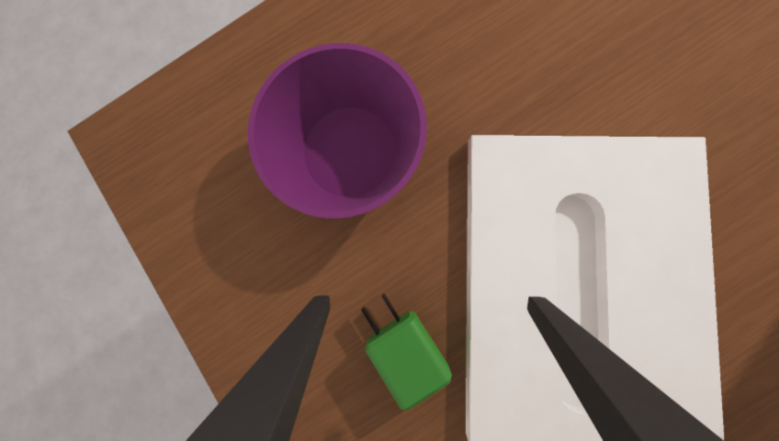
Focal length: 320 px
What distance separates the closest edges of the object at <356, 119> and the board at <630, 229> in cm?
about 3.3 centimetres

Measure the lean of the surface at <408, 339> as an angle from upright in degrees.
about 90°

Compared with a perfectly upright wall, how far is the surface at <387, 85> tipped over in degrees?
about 20°

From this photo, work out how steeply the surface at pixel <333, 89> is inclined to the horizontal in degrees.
about 68°

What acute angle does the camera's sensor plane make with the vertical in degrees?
about 84°

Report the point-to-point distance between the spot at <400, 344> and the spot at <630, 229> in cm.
about 13.2 centimetres

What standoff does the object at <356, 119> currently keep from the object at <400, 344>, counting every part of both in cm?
about 4.5 centimetres

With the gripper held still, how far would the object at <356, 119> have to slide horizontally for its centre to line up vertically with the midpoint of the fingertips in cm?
about 8.6 centimetres

